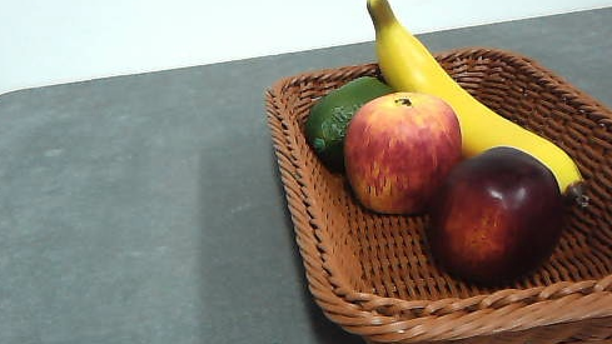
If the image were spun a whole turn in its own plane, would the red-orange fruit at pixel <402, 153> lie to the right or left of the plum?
Left.
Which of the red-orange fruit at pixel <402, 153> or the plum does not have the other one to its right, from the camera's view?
The plum.
